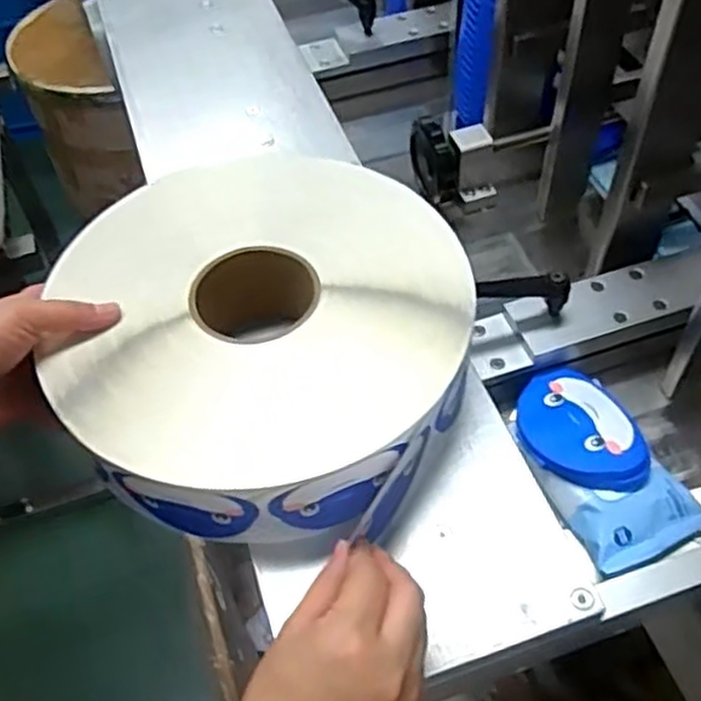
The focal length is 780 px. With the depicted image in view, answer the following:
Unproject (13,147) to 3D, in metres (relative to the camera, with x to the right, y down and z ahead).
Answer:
(-0.862, -0.521, 1.997)

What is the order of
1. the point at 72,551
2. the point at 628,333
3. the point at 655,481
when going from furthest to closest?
the point at 72,551, the point at 628,333, the point at 655,481

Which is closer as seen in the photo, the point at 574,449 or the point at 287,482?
the point at 287,482

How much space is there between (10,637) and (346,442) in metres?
1.295

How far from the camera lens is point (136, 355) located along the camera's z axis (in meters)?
0.456

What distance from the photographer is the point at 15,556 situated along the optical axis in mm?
1475

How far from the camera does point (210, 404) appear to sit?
447 mm

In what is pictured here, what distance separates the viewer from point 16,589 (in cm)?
146.8

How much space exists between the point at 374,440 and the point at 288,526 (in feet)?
0.247

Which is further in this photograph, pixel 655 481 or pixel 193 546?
pixel 193 546

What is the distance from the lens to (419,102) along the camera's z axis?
83.6cm

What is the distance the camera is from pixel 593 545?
0.488 metres

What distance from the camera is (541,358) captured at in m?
0.546

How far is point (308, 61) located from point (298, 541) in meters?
0.512

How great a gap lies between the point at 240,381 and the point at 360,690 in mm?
187

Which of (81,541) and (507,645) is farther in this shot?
(81,541)

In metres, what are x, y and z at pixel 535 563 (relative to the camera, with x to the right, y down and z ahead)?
(0.108, 0.124, 0.451)

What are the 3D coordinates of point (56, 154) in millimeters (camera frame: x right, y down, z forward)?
(-601, -400, 1591)

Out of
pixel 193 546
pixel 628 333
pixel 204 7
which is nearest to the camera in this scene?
pixel 628 333

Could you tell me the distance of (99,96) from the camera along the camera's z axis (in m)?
1.483

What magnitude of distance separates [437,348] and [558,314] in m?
0.140

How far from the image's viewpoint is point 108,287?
504 millimetres

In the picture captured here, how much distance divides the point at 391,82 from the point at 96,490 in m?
1.041
